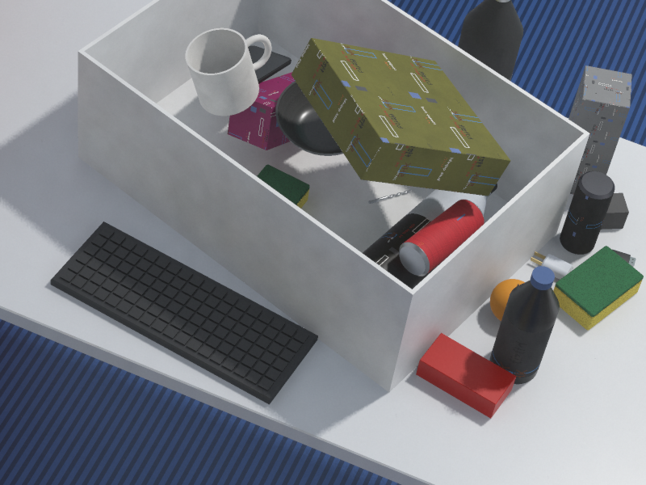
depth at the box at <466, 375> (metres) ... 2.36
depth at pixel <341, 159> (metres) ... 2.63
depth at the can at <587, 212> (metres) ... 2.49
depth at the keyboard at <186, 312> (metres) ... 2.40
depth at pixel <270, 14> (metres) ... 2.74
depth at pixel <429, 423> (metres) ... 2.35
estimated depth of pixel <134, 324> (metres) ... 2.38
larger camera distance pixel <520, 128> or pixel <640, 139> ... pixel <640, 139>
